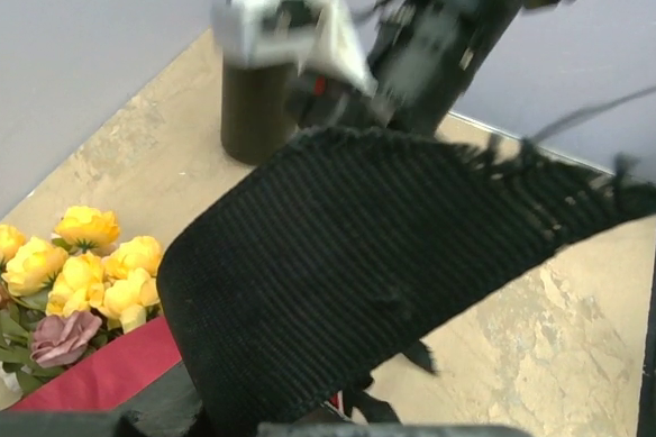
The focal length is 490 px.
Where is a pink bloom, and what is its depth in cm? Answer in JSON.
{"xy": [64, 335], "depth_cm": 37.1}
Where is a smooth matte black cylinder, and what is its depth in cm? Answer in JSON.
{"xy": [256, 119], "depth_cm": 56.7}
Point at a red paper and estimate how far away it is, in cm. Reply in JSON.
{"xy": [130, 363], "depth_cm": 36.8}
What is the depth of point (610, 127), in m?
0.664
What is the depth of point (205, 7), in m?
0.766
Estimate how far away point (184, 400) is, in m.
0.080
